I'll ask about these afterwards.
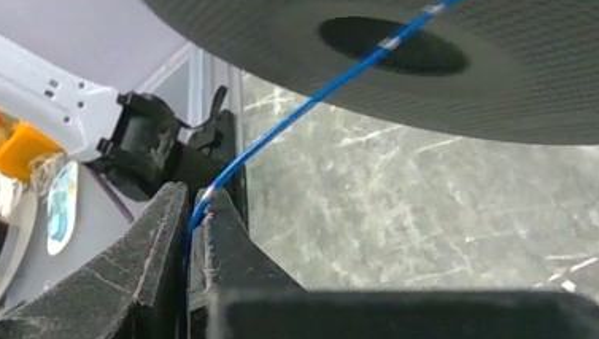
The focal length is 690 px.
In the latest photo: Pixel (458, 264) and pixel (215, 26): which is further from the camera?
Pixel (458, 264).
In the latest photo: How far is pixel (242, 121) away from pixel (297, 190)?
~15.2 cm
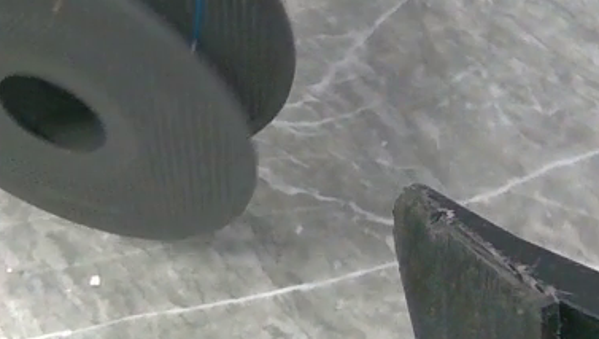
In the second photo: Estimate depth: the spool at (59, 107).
Approximately 30.6 cm.
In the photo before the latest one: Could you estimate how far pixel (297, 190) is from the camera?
Roughly 63.2 cm.
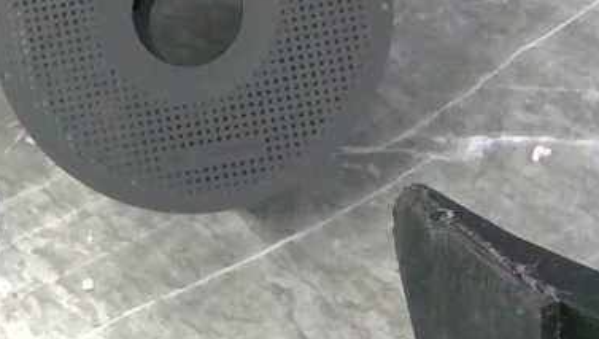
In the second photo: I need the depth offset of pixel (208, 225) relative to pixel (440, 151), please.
Something like -9.6 cm.
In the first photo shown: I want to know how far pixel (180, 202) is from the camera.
I'd say 12.9 cm.
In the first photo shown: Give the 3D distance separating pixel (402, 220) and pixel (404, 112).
Estimated: 22.9 cm.
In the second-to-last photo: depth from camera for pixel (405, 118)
Approximately 44.4 cm.
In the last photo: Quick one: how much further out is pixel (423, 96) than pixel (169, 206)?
Close to 6.5 cm.
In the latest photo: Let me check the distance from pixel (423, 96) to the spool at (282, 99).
10.4 cm
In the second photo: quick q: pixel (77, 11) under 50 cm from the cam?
Yes
